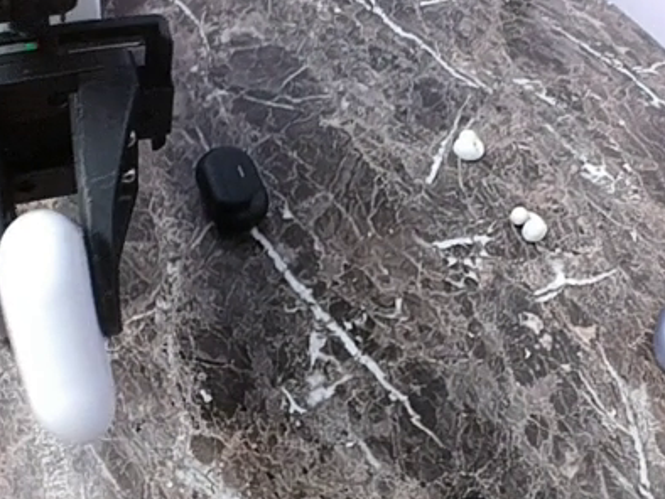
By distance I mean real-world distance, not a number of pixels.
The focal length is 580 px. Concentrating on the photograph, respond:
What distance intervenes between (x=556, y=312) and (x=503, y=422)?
84 mm

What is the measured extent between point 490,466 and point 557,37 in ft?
1.477

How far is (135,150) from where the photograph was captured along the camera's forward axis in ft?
0.618

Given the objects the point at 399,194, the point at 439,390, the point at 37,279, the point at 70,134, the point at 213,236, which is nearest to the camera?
the point at 37,279

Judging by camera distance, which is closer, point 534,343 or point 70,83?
point 70,83

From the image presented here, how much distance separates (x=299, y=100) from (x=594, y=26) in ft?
1.203

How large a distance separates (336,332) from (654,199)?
277mm

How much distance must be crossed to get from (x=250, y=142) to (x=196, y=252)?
0.103 m

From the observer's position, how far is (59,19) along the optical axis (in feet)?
0.584

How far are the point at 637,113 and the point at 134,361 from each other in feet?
1.526

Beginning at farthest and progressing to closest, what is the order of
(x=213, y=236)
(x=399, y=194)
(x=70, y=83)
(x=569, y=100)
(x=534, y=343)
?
(x=569, y=100) → (x=399, y=194) → (x=213, y=236) → (x=534, y=343) → (x=70, y=83)

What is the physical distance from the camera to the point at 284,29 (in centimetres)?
50.7

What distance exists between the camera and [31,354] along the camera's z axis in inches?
5.27

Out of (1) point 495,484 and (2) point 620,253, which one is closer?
(1) point 495,484

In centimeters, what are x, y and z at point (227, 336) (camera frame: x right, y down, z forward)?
(-5.9, 4.8, 31.7)

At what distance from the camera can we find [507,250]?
366 mm

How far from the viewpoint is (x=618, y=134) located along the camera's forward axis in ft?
1.482

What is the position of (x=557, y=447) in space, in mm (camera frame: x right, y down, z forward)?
(121, 108, 285)

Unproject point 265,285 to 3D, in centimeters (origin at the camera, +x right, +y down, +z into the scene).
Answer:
(-3.9, 2.1, 33.9)

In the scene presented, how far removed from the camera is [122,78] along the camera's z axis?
16.9cm

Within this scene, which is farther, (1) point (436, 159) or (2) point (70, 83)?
(1) point (436, 159)

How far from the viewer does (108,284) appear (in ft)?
0.520

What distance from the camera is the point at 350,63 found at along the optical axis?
0.480m
